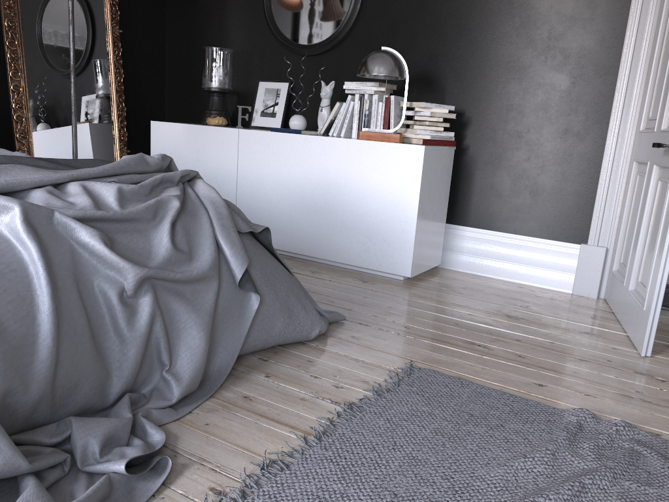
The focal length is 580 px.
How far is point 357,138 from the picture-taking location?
405 cm

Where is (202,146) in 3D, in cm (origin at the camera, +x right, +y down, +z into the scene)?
(-102, -89, 448)

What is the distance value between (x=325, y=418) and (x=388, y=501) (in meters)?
0.47

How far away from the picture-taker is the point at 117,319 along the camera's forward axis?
1846 mm

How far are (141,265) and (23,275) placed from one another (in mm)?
396

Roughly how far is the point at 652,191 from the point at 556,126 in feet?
3.02

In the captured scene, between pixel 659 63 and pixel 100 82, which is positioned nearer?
pixel 659 63

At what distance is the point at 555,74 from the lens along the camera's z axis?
372 cm

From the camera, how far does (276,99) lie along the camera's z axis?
4775 mm

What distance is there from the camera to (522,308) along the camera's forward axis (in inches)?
135

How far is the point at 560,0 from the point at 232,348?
119 inches

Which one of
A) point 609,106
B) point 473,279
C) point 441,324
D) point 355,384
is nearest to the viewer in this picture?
point 355,384

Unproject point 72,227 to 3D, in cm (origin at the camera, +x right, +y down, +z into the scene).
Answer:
(-82, -11, 181)

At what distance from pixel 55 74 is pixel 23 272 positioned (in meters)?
3.33

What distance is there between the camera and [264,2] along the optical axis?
4684 millimetres

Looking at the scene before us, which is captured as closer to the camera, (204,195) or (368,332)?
(204,195)

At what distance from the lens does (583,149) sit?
370 cm

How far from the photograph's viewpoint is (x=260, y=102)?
15.9 feet

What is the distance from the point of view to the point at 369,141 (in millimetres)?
3741

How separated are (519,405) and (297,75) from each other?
3409mm

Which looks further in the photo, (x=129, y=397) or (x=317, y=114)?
(x=317, y=114)

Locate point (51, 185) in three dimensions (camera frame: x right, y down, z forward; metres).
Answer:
(-0.99, -0.27, 2.03)

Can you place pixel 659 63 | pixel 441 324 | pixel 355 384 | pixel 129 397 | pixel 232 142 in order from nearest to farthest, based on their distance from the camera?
pixel 129 397
pixel 355 384
pixel 441 324
pixel 659 63
pixel 232 142
